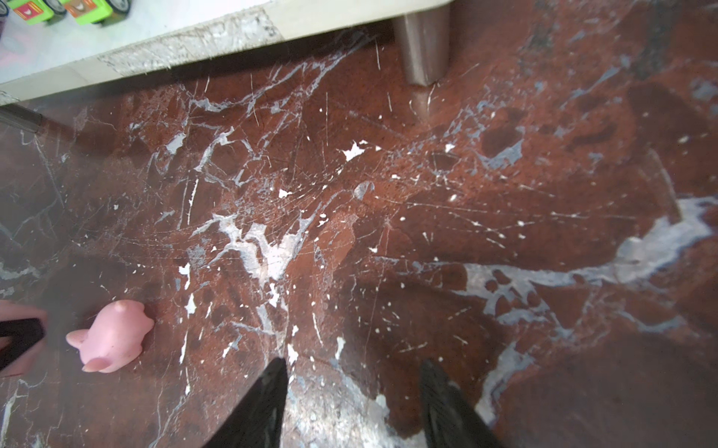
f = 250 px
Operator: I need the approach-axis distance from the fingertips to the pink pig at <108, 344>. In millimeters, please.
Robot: It's 49 millimeters.
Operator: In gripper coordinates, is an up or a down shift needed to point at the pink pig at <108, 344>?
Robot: Move the gripper down.
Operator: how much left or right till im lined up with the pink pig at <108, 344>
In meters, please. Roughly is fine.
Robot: Close to 0.15 meters to the left.
